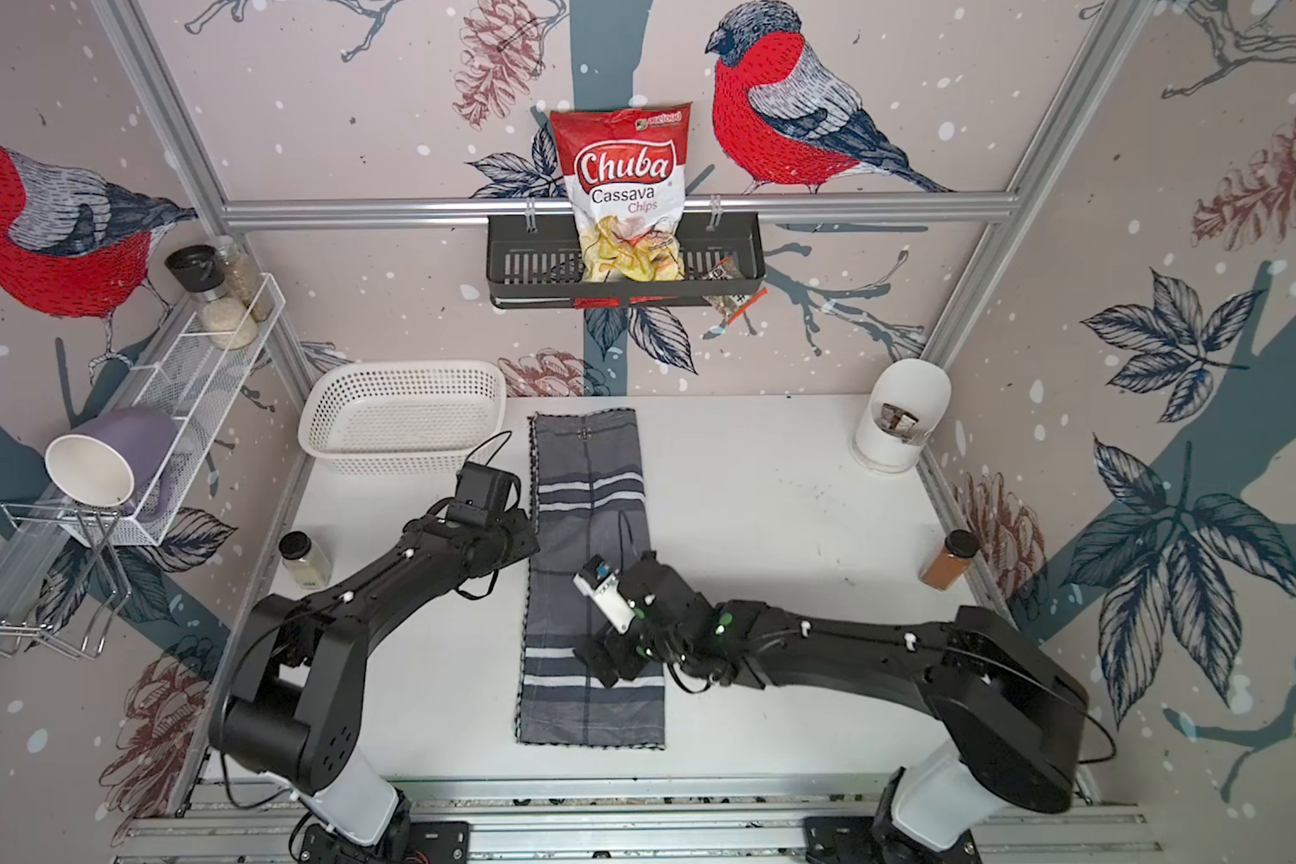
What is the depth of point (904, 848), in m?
0.646
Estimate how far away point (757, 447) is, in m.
1.157
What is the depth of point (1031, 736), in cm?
44.3
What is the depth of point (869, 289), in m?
1.117
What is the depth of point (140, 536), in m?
0.649
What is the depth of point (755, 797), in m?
0.809
